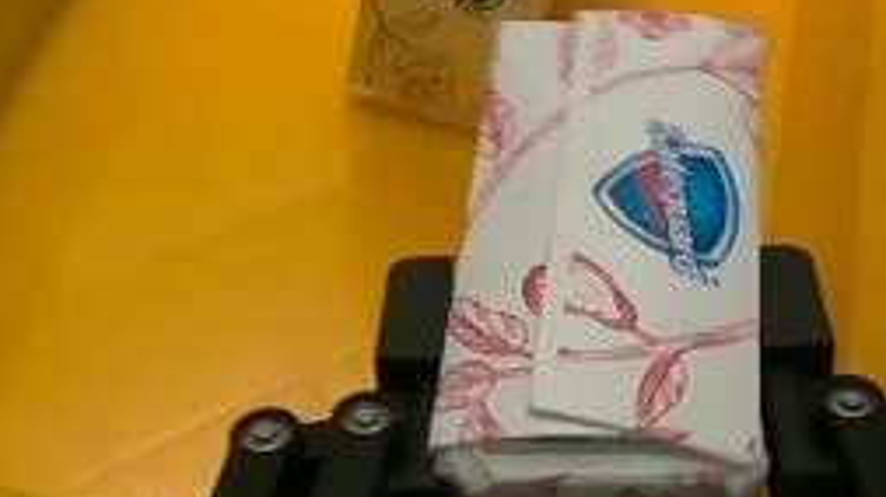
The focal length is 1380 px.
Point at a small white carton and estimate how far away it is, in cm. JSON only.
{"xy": [611, 274], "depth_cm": 15.2}
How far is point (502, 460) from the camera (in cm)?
14.6
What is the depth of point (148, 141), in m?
0.270
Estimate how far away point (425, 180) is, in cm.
27.4
